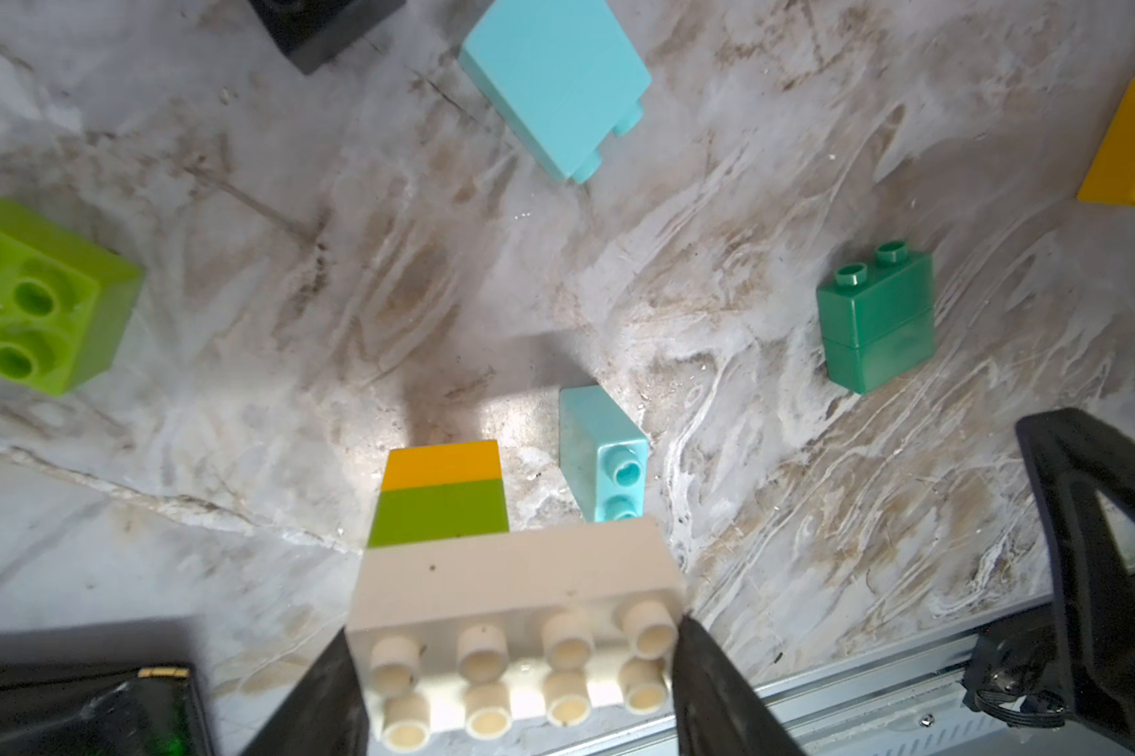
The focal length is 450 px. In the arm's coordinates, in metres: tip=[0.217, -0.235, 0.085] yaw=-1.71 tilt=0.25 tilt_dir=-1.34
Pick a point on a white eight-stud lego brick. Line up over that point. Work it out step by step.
White eight-stud lego brick: at (507, 598)
Spot straight below the gripper: (522, 643)
Offset right in the image: about -0.003 m
Offset up in the image: about 0.018 m
Image right, in the arm's axes = (cos(yaw), sin(yaw)) = (cos(-1.71), sin(-1.71)) = (-0.139, -0.990)
Image up, in the arm's axes = (-sin(yaw), cos(yaw)) = (0.990, -0.139)
Move = offset right * image right + offset up * image up = -0.003 * (-0.139, -0.990) + 0.018 * (0.990, -0.139) = (0.018, 0.000) m
Target = tip + move = (0.217, -0.235) + (0.018, 0.000) = (0.235, -0.235) m
Length of the move = sqrt(0.018^2 + 0.000^2) = 0.018 m
Lined up already (within 0.02 m)? 0.018 < 0.02, so yes
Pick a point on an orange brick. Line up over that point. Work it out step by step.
Orange brick: at (443, 465)
Spot straight below the gripper: (522, 643)
Offset right in the image: about -0.012 m
Offset up in the image: about 0.020 m
Image right, in the arm's axes = (cos(yaw), sin(yaw)) = (cos(-1.71), sin(-1.71)) = (-0.139, -0.990)
Image up, in the arm's axes = (-sin(yaw), cos(yaw)) = (0.990, -0.139)
Move = offset right * image right + offset up * image up = -0.012 * (-0.139, -0.990) + 0.020 * (0.990, -0.139) = (0.021, 0.009) m
Target = tip + move = (0.217, -0.235) + (0.021, 0.009) = (0.238, -0.226) m
Length of the move = sqrt(0.021^2 + 0.009^2) = 0.023 m
Lined up already (within 0.02 m)? 0.023 >= 0.02, so no
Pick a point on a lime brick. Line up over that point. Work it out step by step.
Lime brick: at (440, 515)
Spot straight below the gripper: (522, 643)
Offset right in the image: about -0.014 m
Offset up in the image: about 0.018 m
Image right, in the arm's axes = (cos(yaw), sin(yaw)) = (cos(-1.71), sin(-1.71)) = (-0.139, -0.990)
Image up, in the arm's axes = (-sin(yaw), cos(yaw)) = (0.990, -0.139)
Move = offset right * image right + offset up * image up = -0.014 * (-0.139, -0.990) + 0.018 * (0.990, -0.139) = (0.020, 0.011) m
Target = tip + move = (0.217, -0.235) + (0.020, 0.011) = (0.237, -0.224) m
Length of the move = sqrt(0.020^2 + 0.011^2) = 0.023 m
Lined up already (within 0.02 m)? 0.023 >= 0.02, so no
